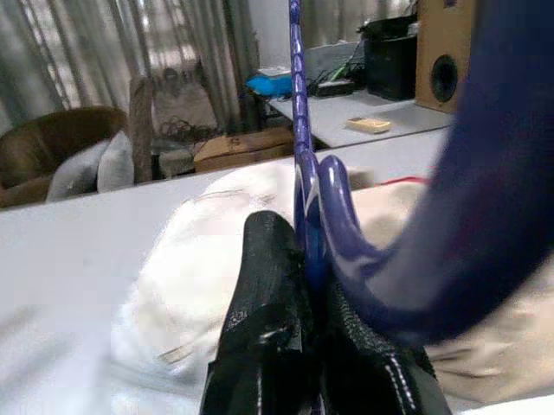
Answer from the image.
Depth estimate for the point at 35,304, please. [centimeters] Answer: 38.1 centimeters.
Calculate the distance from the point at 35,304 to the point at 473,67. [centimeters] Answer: 45.5 centimeters.
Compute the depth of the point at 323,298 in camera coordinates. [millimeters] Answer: 71 millimeters.
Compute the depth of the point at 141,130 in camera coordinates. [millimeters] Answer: 1239 millimeters.
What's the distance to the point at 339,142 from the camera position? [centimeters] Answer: 74.7 centimeters.
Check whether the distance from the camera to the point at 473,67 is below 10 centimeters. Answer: Yes.
